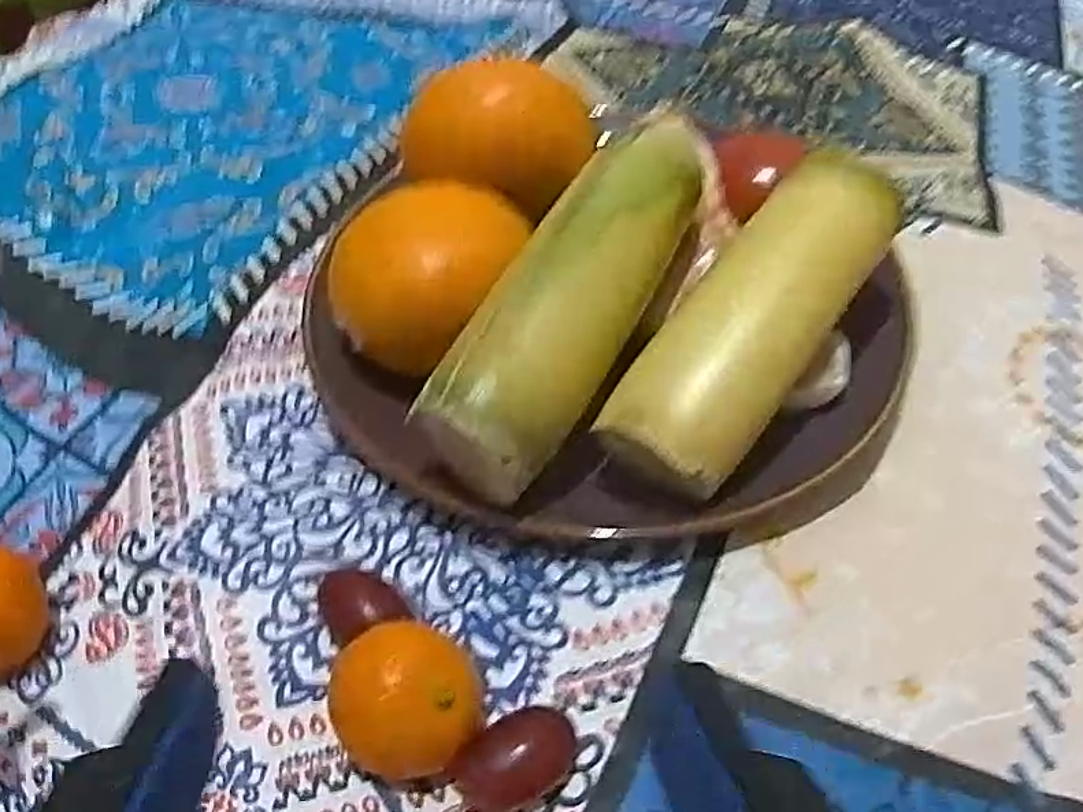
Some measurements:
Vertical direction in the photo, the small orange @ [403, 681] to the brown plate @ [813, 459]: up.
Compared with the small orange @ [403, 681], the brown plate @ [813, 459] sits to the right in the photo.
